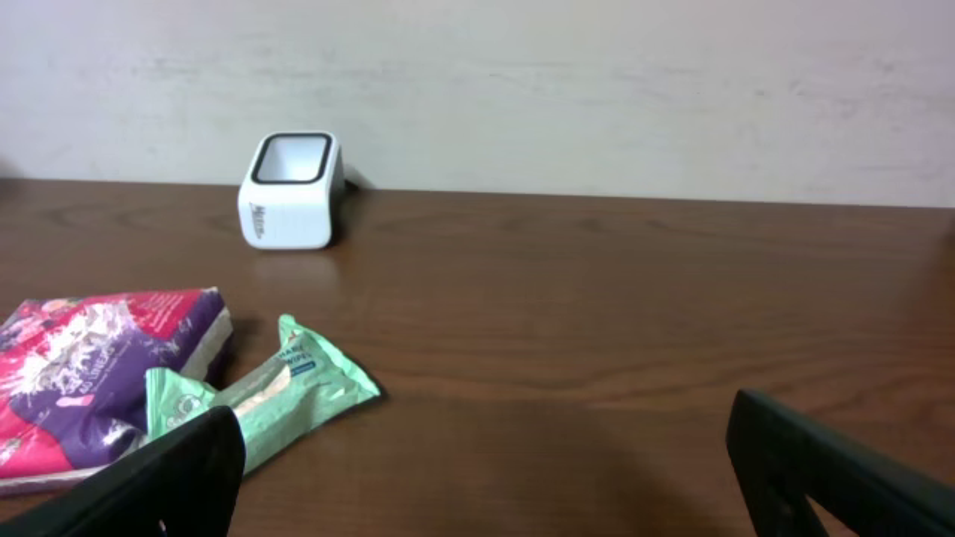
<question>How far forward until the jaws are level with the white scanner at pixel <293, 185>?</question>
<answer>37.1 cm</answer>
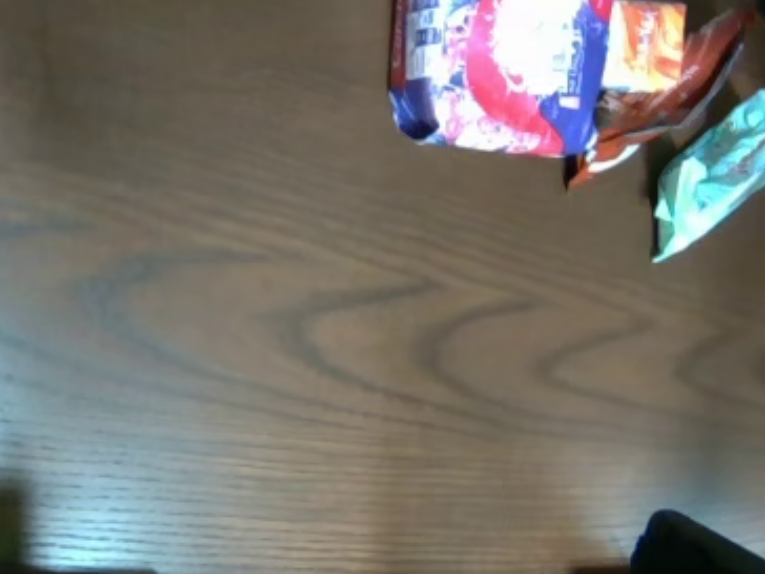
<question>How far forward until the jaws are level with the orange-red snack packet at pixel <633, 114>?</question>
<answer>37.5 cm</answer>
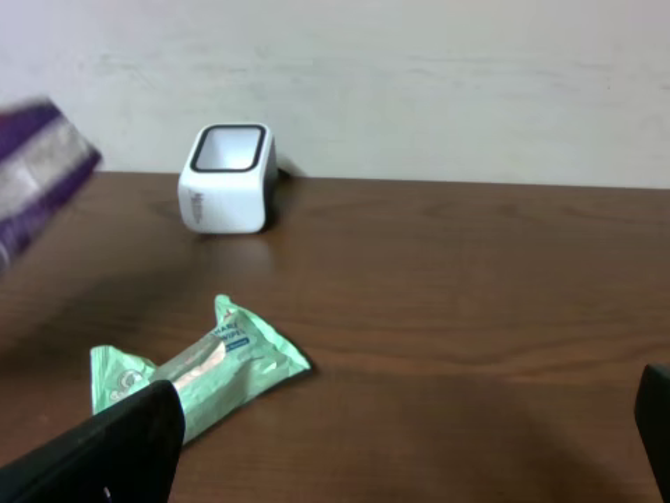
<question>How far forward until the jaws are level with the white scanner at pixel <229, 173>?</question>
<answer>37.2 cm</answer>
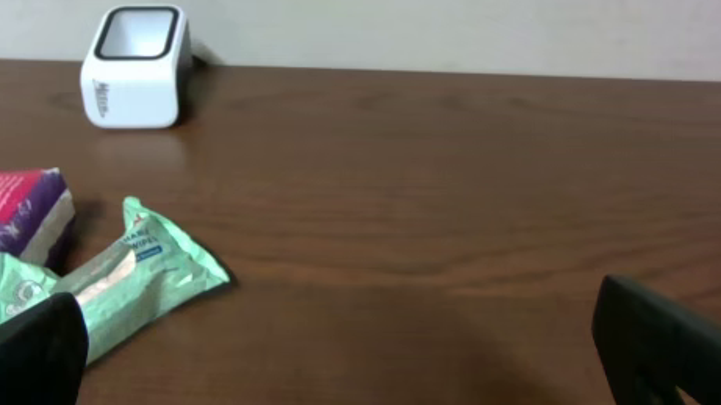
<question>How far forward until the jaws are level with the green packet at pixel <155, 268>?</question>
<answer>15.2 cm</answer>
